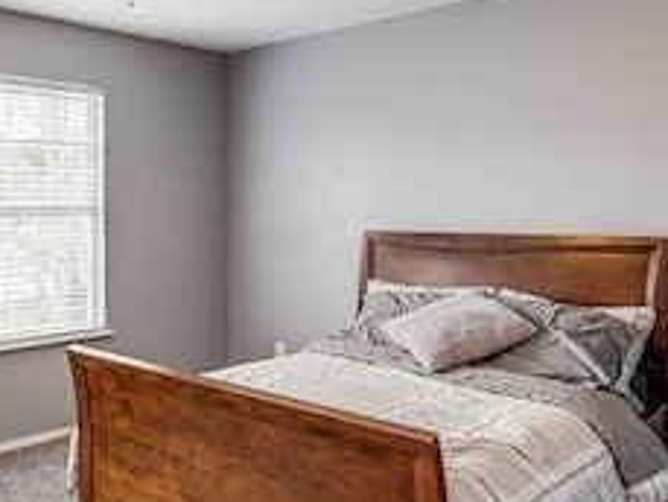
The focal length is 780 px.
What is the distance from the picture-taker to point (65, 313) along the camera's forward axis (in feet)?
14.4

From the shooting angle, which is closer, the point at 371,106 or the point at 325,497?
the point at 325,497

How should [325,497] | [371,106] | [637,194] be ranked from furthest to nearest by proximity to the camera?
[371,106] → [637,194] → [325,497]

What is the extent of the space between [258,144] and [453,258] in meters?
1.65

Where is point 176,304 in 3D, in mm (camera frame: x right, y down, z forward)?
(-1074, 353, 5049)

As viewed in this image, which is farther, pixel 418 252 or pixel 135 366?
pixel 418 252

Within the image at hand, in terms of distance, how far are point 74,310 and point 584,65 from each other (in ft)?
9.81

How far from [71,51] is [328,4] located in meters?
1.49

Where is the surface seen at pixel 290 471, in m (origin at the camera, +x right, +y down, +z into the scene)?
(-0.15, 0.64, 2.31)

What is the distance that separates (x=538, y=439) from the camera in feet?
9.01

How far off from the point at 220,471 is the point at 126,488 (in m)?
0.52

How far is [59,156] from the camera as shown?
4294 millimetres

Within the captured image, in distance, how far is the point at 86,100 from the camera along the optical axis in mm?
4435

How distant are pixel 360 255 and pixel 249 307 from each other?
3.26 ft

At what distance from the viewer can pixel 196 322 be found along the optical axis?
205 inches

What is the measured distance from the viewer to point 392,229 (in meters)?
4.63

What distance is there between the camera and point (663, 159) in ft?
12.6

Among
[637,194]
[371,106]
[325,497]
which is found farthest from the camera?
[371,106]

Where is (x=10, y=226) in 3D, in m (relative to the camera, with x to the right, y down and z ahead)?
(-1.82, -0.14, 4.05)

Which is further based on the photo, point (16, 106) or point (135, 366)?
point (16, 106)

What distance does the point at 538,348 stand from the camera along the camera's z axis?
11.7 ft

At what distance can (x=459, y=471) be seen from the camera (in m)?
2.35

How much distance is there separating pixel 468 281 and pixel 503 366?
75 cm
